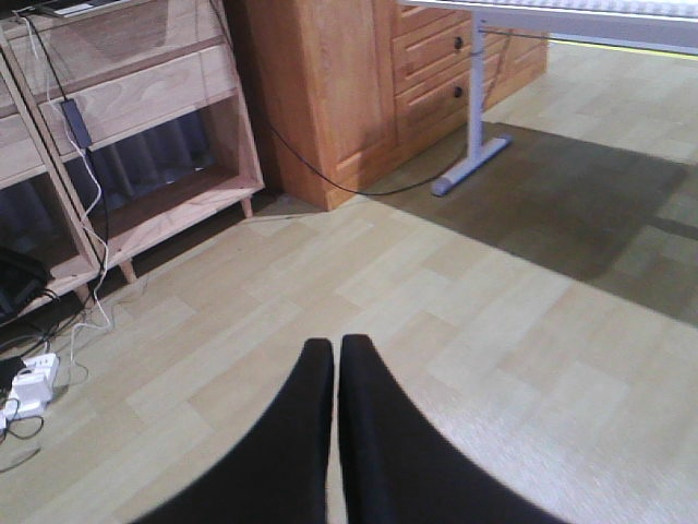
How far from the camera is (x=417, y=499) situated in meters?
0.062

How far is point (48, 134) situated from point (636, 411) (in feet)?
4.883

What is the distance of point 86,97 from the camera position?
4.521ft

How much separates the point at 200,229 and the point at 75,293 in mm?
464

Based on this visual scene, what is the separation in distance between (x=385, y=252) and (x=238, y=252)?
48.3cm

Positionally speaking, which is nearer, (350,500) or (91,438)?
(350,500)

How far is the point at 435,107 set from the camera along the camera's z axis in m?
2.135

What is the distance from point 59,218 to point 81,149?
0.350 meters

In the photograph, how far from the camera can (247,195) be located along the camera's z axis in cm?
187.2

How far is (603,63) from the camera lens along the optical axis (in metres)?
2.650

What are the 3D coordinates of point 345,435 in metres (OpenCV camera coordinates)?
(0.002, 0.036, 0.099)

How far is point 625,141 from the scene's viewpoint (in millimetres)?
2016

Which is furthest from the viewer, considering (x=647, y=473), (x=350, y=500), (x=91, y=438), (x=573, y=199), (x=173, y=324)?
(x=573, y=199)

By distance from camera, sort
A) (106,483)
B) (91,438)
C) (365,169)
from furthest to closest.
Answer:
(365,169) → (91,438) → (106,483)

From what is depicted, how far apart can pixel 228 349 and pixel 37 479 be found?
49.1 centimetres

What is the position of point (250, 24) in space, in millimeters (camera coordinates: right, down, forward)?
(-266, -668, 1675)

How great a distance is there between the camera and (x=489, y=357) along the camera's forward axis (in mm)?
1283

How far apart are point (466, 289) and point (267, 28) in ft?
3.180

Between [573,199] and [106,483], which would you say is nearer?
[106,483]

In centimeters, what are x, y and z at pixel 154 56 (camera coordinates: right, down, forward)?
(-49.1, -49.7, 146.2)

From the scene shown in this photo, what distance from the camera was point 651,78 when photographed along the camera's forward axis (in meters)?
2.429

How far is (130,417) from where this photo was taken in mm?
1273
